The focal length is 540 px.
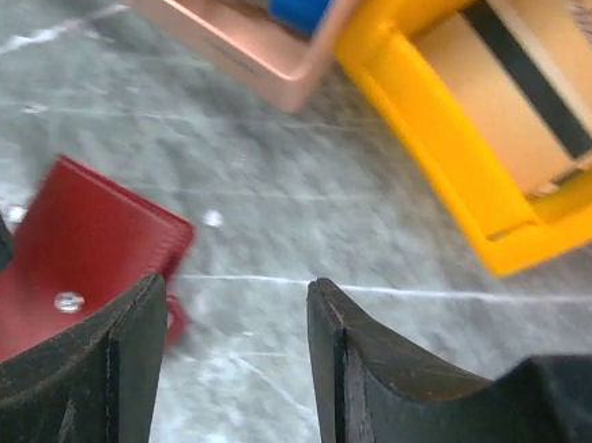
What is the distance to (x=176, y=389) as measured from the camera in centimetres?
24.0

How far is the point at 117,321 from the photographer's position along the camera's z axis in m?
0.106

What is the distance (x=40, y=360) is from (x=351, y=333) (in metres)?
0.054

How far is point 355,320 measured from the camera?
107mm

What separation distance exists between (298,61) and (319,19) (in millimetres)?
27

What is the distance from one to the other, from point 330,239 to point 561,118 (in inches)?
4.49

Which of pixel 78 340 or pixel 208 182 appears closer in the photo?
pixel 78 340

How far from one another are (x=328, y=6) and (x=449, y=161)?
8.5 cm

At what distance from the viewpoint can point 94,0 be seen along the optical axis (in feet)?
0.859

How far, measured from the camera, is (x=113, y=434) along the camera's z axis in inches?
3.73

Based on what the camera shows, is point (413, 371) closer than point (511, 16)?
Yes

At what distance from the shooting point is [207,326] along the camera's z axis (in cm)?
24.4

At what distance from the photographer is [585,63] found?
245mm

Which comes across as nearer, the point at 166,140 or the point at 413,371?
the point at 413,371

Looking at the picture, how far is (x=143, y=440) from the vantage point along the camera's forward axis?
0.121 metres

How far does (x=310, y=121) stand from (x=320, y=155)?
0.67 inches

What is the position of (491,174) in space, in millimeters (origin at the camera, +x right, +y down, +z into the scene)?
(74, -18, 209)

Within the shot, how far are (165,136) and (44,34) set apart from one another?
0.273 ft

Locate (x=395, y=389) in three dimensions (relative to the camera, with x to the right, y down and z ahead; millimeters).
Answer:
(12, 21, 68)

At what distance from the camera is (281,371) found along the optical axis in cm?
24.2

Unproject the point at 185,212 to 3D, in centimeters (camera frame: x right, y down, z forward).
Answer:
(-5.2, -0.4, 25.0)
